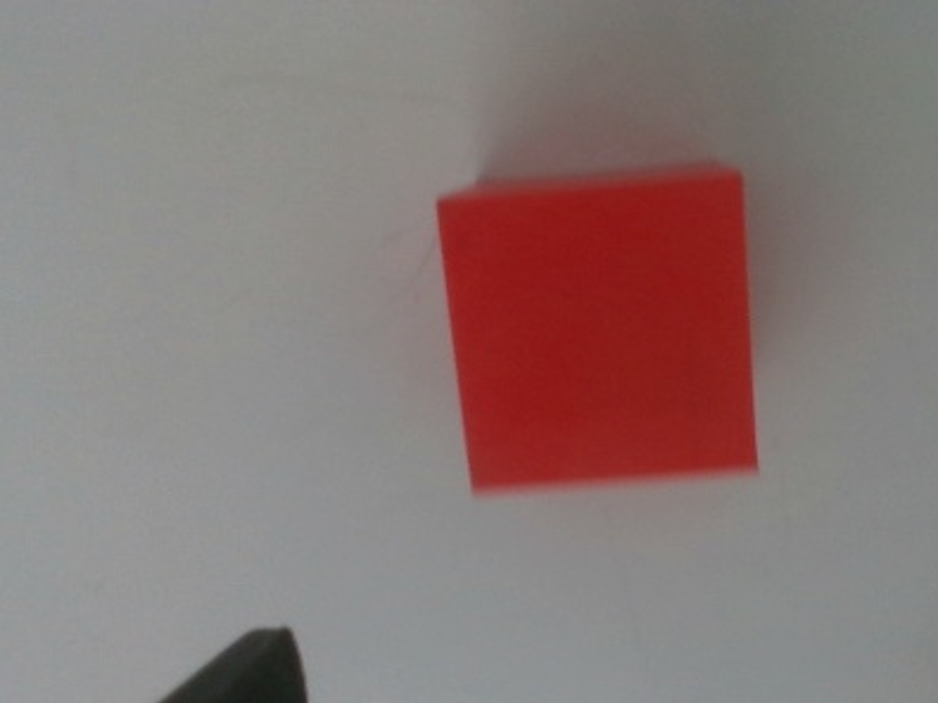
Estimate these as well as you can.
Q: How wide is the red cube seen at column 601, row 326, for grasping purposes?
A: Approximately 48 millimetres
Q: What's the camera depth reading for the red cube seen at column 601, row 326?
A: Approximately 172 millimetres
